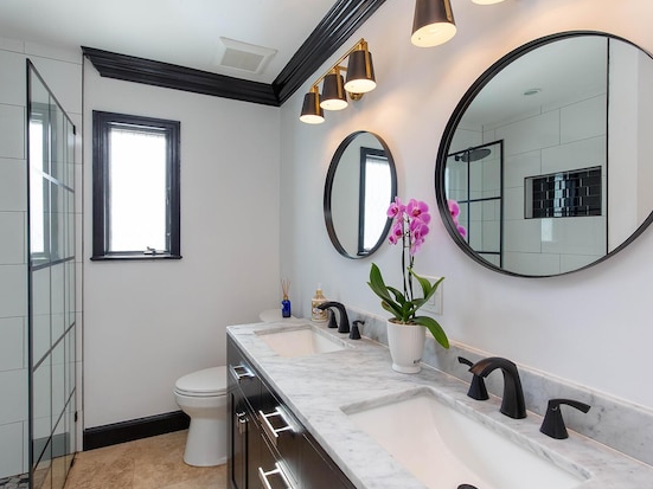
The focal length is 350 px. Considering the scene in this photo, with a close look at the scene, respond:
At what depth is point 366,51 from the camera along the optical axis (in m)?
1.42

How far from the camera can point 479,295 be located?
1.14 metres

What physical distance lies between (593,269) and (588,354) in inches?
8.0

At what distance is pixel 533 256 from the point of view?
3.26ft

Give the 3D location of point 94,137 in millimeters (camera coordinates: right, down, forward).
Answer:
(-1450, -664, 2148)

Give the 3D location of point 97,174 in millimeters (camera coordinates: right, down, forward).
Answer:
(-1443, -440, 2171)

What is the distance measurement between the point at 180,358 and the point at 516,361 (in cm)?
212

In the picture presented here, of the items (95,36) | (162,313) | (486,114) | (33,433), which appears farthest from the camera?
(162,313)

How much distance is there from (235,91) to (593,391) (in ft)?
8.41

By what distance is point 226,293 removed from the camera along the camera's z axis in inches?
101

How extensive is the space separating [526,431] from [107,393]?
2366 millimetres

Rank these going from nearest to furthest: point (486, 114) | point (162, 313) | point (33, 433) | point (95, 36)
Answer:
point (486, 114) < point (33, 433) < point (95, 36) < point (162, 313)

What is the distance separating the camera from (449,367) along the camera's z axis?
119 cm

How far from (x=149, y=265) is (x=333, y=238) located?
130cm

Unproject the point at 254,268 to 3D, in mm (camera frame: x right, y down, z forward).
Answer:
(-550, 179, 2652)

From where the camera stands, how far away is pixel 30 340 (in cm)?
136

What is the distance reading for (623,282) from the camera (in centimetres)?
82

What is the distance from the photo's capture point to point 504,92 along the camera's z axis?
107cm

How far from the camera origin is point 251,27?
1.92 m

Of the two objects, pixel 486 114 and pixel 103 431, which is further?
pixel 103 431

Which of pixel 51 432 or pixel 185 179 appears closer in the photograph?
pixel 51 432

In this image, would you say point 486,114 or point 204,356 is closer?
point 486,114

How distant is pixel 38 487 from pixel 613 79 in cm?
240
